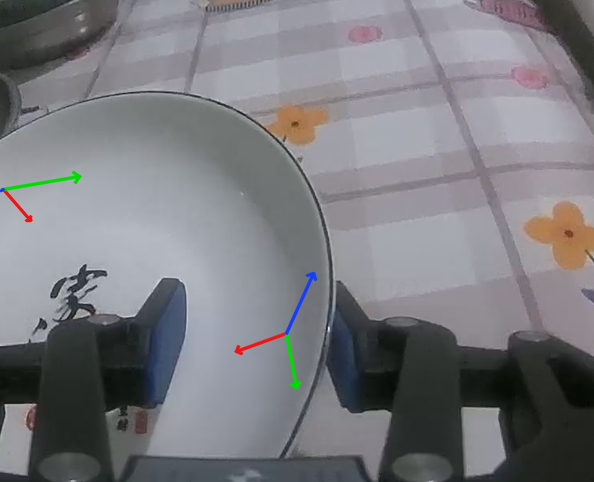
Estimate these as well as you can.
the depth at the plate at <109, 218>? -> I'd say 19.4 centimeters.
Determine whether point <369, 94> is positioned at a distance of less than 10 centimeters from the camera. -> no
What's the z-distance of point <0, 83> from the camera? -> I'd estimate 32.8 centimeters.
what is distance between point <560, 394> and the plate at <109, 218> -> approx 15.7 centimeters
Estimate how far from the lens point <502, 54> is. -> Roughly 31.7 centimeters.
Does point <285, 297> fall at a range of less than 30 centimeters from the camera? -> yes
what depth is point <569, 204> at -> It's 23.0 centimeters away.
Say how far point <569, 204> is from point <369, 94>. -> Estimated: 12.5 centimeters.
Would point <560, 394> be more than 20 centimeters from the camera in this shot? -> no
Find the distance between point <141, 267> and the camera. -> 18.2 centimeters, roughly.
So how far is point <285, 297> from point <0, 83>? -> Roughly 27.6 centimeters.
